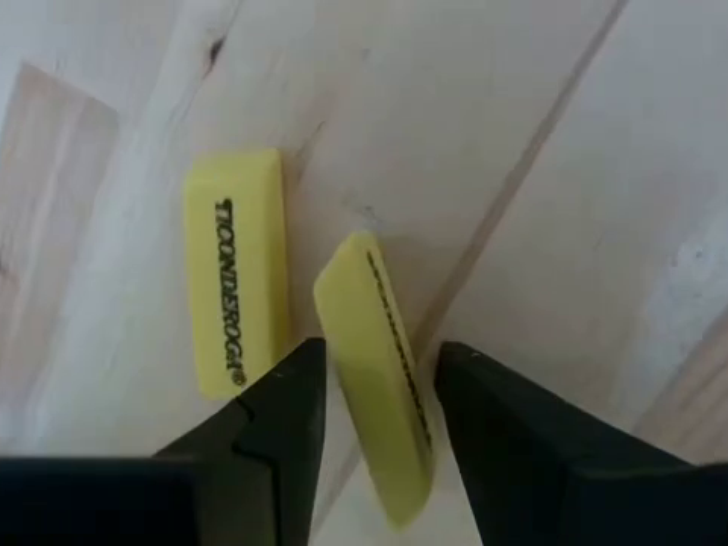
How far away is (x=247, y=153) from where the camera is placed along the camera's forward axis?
0.335 ft

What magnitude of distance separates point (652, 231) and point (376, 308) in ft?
0.169

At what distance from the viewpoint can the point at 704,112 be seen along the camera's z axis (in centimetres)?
8.6

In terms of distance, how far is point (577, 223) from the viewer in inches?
3.69

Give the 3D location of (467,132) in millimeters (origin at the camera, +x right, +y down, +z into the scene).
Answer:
(20, -27, 97)

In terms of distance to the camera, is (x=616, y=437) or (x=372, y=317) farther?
(x=372, y=317)

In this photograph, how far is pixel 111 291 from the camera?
0.124 meters

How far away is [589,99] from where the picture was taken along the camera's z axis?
9.1 centimetres

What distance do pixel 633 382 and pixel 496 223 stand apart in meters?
0.039

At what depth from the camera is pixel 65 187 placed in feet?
0.405

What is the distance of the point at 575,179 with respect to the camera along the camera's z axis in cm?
9.3

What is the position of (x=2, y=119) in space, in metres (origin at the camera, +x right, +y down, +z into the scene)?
(-0.097, -0.041, 0.126)

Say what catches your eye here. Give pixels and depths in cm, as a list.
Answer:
- yellow stick (375,357): 9.4 cm

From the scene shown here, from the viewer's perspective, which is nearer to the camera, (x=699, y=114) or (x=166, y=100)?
(x=699, y=114)

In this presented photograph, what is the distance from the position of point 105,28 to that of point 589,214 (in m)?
0.116

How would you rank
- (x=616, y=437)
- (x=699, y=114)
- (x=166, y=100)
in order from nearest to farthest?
(x=616, y=437)
(x=699, y=114)
(x=166, y=100)

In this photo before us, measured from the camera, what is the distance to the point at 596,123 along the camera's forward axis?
9.1 centimetres
